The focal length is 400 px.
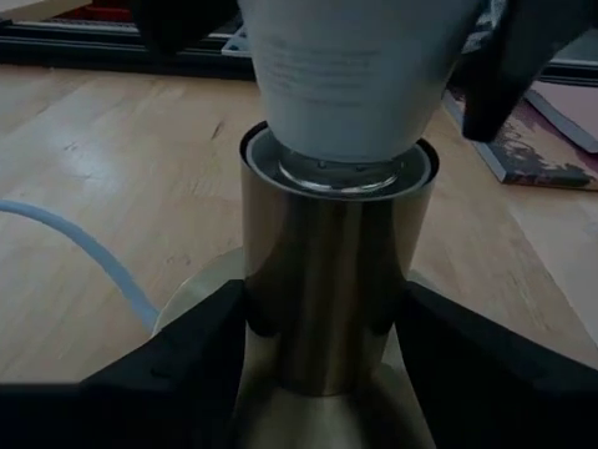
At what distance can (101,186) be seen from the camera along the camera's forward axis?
0.207 metres

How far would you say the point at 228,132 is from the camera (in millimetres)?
270

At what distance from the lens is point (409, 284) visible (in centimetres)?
10.1

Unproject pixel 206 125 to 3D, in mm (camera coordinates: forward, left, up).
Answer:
(279, 65, 69)

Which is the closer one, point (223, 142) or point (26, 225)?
point (26, 225)

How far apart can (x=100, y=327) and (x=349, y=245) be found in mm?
102

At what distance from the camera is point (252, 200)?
8.2cm

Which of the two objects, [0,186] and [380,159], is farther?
[0,186]

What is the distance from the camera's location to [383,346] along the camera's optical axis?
0.111 metres

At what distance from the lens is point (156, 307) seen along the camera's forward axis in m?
0.145

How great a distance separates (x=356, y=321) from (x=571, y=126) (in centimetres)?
26.2

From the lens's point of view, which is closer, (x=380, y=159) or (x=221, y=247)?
(x=380, y=159)

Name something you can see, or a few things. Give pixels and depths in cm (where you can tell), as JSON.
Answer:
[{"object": "single white cable", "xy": [52, 221]}, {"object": "upright brass socket", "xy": [332, 287], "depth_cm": 8.6}]

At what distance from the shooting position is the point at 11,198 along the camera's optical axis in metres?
0.193

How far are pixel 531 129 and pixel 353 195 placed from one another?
10.68 inches

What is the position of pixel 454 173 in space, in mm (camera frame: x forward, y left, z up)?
(245, -92, 30)

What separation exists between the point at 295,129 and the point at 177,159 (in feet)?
0.592

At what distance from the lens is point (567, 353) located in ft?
0.469
